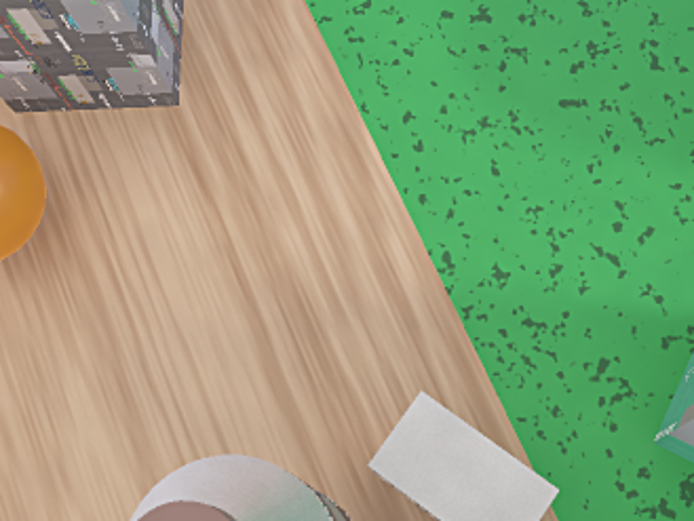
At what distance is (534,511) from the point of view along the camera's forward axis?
397 mm

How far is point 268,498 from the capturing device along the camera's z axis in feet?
0.95

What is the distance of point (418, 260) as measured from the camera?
45.6 centimetres

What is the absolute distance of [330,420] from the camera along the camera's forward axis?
0.44 m

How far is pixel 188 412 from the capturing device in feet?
1.46

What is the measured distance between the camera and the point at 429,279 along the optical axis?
45.3 cm

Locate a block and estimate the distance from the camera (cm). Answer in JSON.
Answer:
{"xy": [463, 479], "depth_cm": 40.2}
